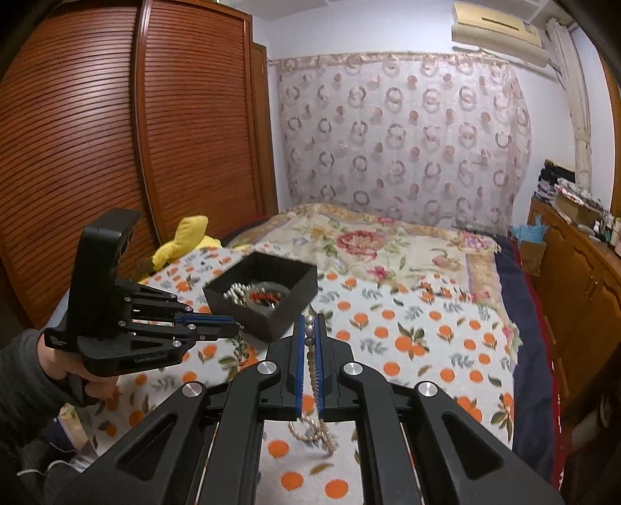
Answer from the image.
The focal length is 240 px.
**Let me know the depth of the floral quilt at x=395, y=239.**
~119.3 centimetres

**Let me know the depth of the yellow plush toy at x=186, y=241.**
~69.8 centimetres

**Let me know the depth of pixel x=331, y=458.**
~17.0 centimetres

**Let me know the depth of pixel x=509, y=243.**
~105.3 centimetres

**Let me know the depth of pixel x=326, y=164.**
~211.4 centimetres

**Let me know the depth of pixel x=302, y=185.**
~233.5 centimetres

